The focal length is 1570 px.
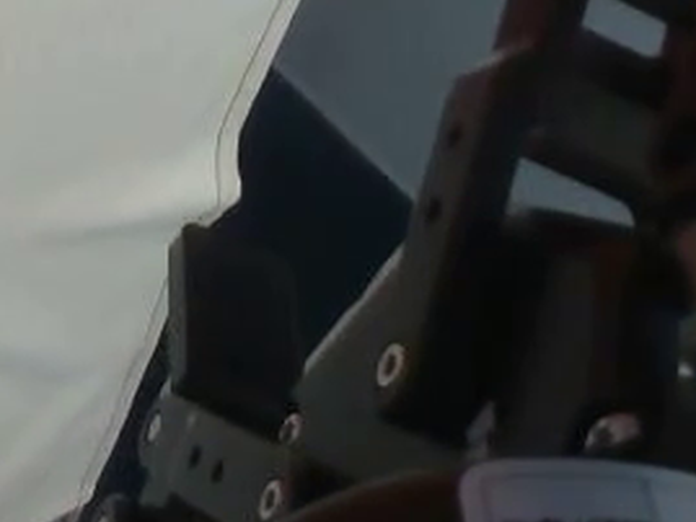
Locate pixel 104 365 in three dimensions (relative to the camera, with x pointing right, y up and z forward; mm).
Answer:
(-162, -70, 1040)

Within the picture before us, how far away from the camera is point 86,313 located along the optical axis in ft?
3.156

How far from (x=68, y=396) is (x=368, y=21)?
0.743 meters

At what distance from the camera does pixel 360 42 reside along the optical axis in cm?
167.5

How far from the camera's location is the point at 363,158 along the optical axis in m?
1.666

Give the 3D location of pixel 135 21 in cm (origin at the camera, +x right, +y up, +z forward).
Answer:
(-10.2, 11.6, 75.5)

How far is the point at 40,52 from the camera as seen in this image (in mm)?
713

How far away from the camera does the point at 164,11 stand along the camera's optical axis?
766 millimetres

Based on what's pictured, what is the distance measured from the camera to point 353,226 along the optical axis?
5.127 feet

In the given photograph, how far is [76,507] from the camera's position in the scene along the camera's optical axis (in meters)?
1.203

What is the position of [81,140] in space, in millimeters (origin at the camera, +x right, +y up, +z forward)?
(-137, 62, 799)

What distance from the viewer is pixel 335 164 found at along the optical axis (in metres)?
1.604

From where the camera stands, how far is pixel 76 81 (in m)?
0.754
